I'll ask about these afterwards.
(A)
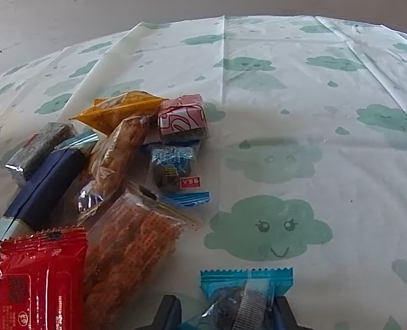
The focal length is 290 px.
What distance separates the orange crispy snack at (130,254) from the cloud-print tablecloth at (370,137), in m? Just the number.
0.194
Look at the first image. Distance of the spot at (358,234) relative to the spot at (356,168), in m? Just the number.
0.054
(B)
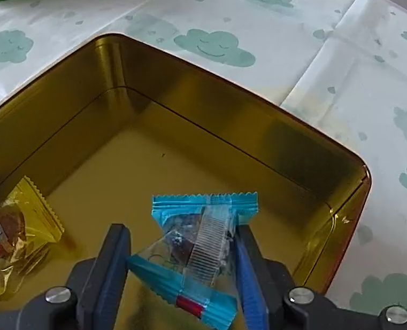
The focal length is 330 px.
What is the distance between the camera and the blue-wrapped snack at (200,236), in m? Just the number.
0.116
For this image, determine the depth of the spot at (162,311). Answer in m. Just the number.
0.150
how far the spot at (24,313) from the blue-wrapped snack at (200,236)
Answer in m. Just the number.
0.066
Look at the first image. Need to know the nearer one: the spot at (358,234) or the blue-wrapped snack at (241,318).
blue-wrapped snack at (241,318)
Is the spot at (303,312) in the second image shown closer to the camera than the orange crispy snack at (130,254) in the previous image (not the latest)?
Yes.
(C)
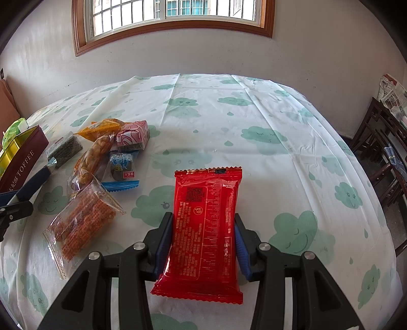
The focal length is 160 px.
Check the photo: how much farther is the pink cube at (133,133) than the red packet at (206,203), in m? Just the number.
0.041
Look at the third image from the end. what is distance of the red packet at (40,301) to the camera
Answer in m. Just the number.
0.105
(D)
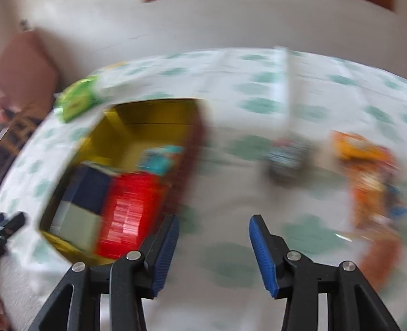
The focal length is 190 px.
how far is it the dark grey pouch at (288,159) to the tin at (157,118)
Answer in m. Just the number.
0.207
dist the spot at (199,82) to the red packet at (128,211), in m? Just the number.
0.292
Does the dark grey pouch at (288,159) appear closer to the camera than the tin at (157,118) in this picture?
Yes.
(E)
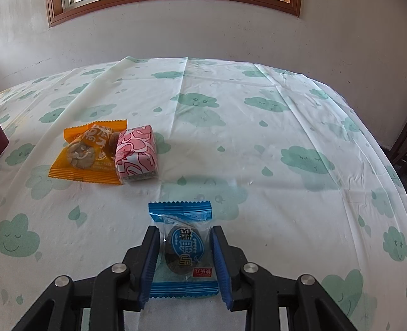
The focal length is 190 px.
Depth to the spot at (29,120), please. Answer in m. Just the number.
0.230
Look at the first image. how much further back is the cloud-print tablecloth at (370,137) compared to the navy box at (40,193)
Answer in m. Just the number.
0.046
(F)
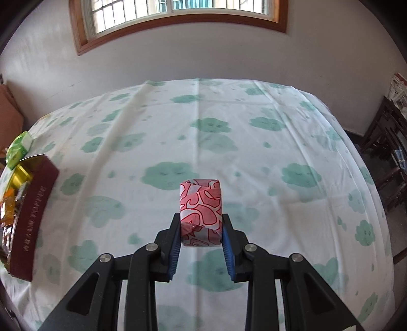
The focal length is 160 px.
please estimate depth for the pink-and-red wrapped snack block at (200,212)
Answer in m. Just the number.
0.106
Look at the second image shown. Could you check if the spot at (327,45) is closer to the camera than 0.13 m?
No.
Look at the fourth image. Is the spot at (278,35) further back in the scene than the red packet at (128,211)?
Yes.
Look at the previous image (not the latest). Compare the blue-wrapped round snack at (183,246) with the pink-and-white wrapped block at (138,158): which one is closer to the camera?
blue-wrapped round snack
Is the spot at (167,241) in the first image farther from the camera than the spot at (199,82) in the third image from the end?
No.
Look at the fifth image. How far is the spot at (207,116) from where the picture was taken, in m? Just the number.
0.234
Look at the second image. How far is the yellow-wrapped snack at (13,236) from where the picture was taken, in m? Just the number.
0.138
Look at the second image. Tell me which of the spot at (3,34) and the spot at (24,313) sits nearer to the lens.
spot at (24,313)
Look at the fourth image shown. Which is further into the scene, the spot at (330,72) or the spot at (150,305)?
spot at (330,72)
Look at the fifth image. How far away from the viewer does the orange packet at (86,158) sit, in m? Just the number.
0.142
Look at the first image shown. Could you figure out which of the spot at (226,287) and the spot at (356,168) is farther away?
spot at (356,168)
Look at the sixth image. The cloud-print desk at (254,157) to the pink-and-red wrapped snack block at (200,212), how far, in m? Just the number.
0.141
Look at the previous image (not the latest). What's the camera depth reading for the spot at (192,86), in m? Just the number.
0.300
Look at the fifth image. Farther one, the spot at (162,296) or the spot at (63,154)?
spot at (63,154)
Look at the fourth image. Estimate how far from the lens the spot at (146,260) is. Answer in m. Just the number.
0.072
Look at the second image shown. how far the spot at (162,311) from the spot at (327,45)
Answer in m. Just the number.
0.259
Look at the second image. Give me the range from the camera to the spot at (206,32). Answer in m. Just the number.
0.274
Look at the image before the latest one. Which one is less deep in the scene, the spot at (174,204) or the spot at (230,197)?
spot at (174,204)
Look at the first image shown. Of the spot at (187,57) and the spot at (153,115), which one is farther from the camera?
spot at (187,57)
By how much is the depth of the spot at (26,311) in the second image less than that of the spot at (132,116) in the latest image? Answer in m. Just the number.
0.224
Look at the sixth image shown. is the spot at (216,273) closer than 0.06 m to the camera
No.
